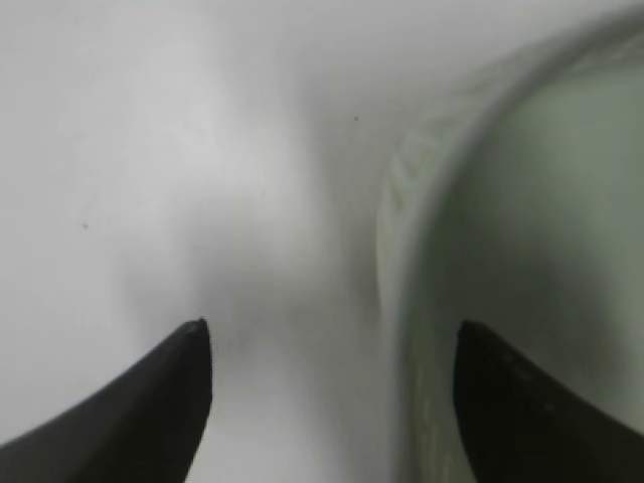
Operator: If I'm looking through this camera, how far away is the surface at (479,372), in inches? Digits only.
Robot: 4.0
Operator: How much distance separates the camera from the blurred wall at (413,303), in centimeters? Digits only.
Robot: 16.9
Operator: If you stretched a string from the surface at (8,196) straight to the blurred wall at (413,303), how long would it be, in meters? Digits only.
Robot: 0.137
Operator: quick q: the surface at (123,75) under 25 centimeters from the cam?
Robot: Yes
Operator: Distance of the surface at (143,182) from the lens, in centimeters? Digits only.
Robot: 16.1
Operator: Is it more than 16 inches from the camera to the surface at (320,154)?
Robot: No
